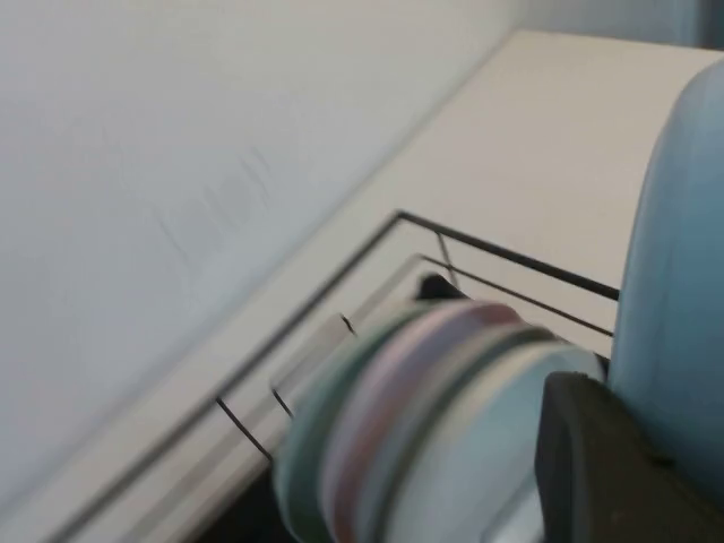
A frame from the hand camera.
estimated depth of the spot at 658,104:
689 millimetres
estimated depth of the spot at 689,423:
94 millimetres
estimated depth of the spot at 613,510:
72 millimetres
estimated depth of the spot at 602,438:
90 millimetres
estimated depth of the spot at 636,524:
69 millimetres
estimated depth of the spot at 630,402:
105 millimetres
